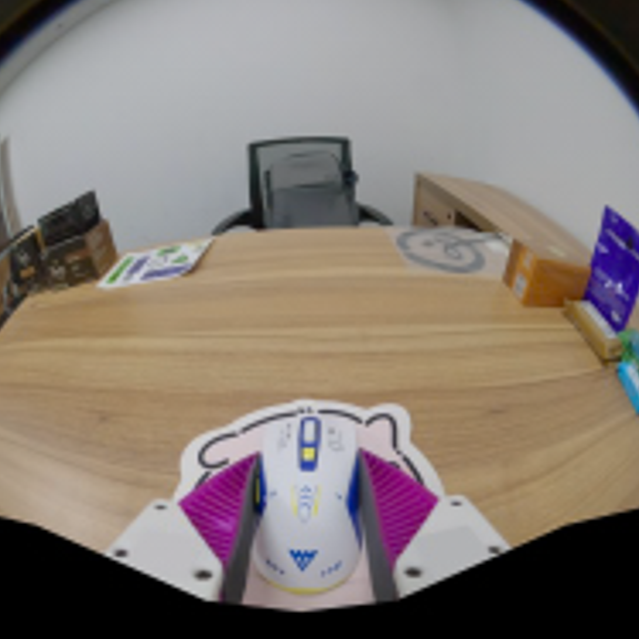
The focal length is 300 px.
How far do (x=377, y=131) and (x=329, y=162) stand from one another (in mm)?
510

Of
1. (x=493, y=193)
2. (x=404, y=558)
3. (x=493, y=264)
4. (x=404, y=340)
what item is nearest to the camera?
(x=404, y=558)

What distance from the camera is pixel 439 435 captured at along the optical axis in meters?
0.210

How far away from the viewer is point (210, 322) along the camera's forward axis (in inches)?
12.96

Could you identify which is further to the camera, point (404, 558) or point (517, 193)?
point (517, 193)

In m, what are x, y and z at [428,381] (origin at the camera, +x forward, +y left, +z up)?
(0.256, -0.100, -0.054)

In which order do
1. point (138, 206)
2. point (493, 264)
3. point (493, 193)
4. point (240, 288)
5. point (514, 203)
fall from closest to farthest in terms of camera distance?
point (240, 288) < point (493, 264) < point (514, 203) < point (493, 193) < point (138, 206)

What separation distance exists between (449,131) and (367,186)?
59.8 centimetres

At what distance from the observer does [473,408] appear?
228 mm

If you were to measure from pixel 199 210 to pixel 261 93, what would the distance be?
748mm

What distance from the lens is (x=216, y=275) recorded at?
1.391ft

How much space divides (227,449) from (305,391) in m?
0.084

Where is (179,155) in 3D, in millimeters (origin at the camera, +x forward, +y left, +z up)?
(1319, 741, 915)

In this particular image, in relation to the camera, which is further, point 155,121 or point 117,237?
point 117,237

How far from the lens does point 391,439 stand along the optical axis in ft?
0.675

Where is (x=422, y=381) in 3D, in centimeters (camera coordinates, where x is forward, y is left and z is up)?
(25.6, -9.3, -5.4)

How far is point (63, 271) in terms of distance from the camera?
0.419 metres

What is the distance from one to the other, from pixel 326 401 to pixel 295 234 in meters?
0.380

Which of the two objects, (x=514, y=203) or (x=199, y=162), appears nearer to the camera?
(x=514, y=203)

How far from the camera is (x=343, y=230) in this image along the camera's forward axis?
1.812ft

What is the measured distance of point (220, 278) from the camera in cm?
41.5

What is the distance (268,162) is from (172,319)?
997 millimetres

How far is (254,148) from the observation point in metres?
1.077
